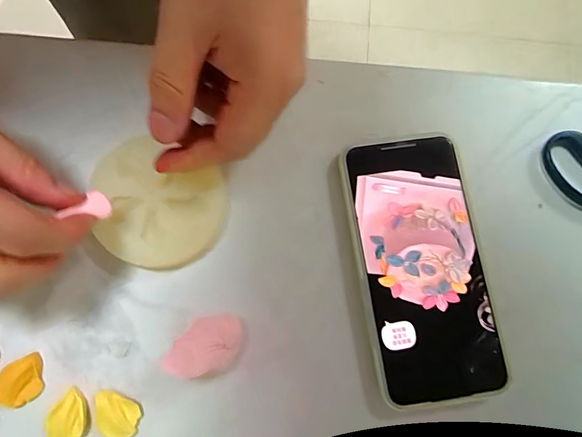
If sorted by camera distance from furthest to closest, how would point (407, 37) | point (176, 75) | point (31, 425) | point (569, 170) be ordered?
point (407, 37) > point (569, 170) > point (31, 425) > point (176, 75)

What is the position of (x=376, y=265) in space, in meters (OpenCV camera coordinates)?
(0.052, 0.029, 0.246)

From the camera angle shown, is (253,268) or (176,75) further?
(253,268)

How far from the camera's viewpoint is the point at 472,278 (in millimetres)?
247

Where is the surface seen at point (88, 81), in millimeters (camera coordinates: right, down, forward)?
(-143, -97, 288)

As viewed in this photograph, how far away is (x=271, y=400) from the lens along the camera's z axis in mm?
247

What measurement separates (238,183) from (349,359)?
12.9 cm

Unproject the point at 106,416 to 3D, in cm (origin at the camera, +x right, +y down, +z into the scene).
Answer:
(-10.5, 11.3, 23.1)

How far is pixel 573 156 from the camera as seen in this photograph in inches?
10.47

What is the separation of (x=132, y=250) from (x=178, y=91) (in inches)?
4.03

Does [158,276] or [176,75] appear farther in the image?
[158,276]

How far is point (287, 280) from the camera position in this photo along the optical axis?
9.98 inches

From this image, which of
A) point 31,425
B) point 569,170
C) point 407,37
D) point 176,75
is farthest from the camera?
point 407,37

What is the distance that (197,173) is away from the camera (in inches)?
9.89

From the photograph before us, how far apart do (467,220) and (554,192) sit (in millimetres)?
65

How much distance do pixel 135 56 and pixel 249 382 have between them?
9.04 inches

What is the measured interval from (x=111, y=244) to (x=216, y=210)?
0.066m

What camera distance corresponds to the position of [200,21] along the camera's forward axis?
185 millimetres

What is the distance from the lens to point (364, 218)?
252mm

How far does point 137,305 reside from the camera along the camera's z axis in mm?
249

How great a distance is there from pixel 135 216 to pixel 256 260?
0.078 meters

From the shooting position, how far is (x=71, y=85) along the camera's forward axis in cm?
28.8

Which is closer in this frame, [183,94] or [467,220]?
[183,94]
